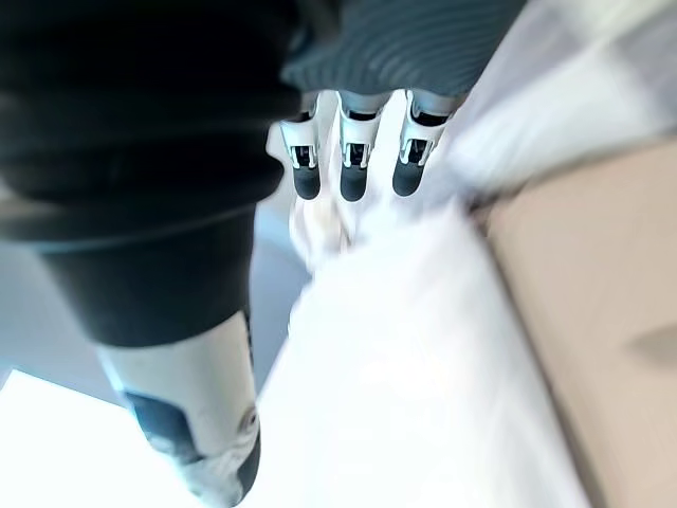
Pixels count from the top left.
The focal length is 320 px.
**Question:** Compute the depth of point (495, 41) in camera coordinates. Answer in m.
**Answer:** 0.075

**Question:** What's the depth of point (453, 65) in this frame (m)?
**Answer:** 0.079

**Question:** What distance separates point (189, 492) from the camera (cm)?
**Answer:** 9.1

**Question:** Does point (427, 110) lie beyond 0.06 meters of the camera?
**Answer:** yes

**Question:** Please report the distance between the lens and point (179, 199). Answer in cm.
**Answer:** 5.3

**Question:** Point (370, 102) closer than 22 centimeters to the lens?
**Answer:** yes

